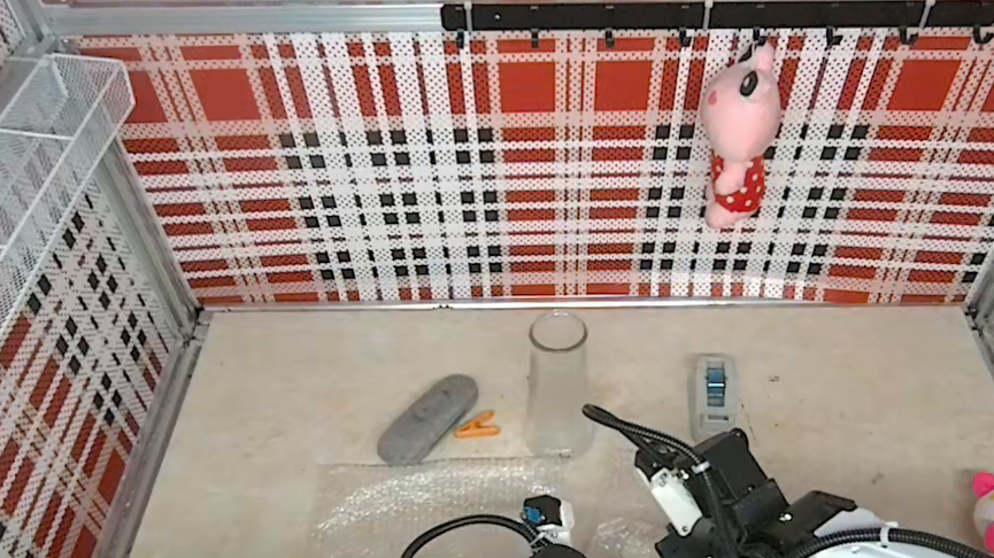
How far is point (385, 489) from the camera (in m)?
1.016
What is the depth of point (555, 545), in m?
0.738
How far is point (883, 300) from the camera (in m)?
1.265
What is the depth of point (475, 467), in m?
1.031
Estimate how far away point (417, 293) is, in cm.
128.6
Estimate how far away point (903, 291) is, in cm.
126.2
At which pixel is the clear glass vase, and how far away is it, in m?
(559, 387), 0.995 m
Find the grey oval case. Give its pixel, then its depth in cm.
(422, 427), 106.1 cm
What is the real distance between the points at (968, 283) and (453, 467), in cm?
80.5
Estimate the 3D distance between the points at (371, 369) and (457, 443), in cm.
18.5
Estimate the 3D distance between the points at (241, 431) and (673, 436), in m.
0.639
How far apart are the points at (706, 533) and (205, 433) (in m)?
0.682
